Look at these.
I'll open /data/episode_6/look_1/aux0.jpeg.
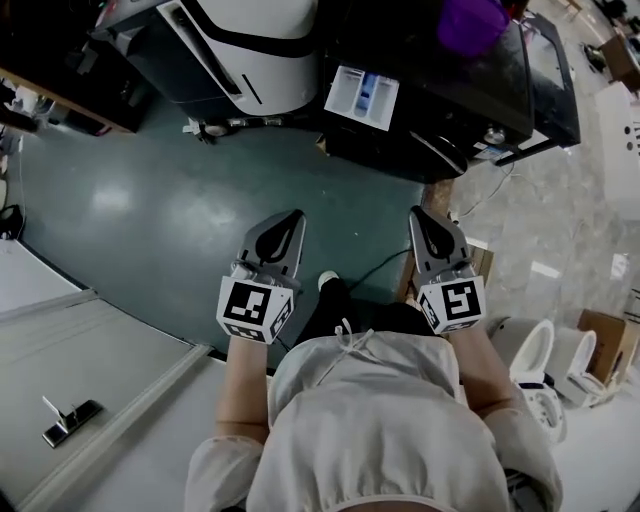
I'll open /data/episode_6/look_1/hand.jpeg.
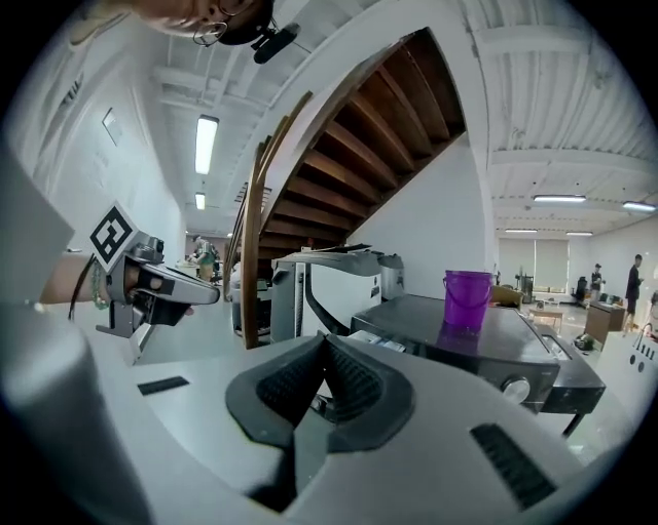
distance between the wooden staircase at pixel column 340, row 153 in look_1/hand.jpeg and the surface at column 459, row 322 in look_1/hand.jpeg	1.40 metres
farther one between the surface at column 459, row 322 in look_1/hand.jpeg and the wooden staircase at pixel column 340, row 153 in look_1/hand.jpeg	the wooden staircase at pixel column 340, row 153 in look_1/hand.jpeg
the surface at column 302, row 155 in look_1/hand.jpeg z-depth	1.00 metres
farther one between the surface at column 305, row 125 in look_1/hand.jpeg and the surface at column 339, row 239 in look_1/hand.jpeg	the surface at column 339, row 239 in look_1/hand.jpeg
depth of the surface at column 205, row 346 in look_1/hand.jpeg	1.37 metres
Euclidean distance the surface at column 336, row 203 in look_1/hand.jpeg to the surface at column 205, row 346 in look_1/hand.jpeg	2.22 metres
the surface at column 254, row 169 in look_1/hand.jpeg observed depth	1.46 metres
